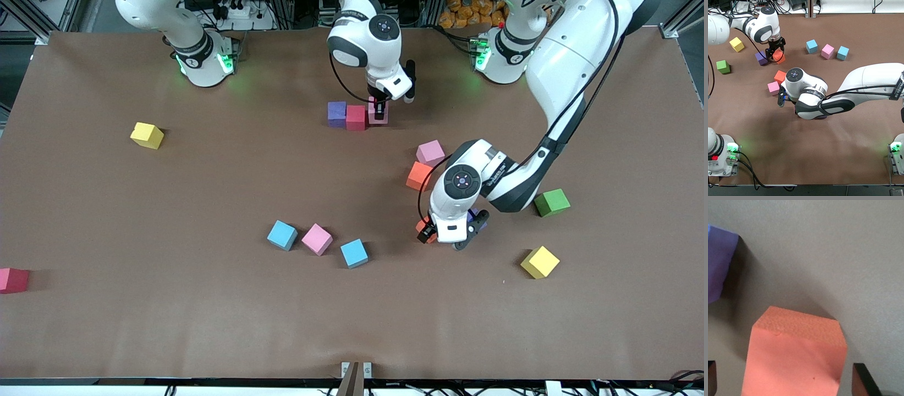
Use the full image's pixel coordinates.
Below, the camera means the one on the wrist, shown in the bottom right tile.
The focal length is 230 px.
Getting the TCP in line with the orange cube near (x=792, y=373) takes 1 cm to the right and 1 cm up.
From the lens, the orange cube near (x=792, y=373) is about 14 cm away.
